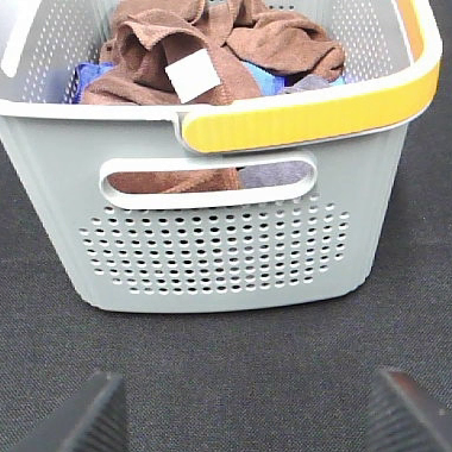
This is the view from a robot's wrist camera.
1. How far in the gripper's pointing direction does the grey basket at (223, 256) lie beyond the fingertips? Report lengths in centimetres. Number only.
25.8
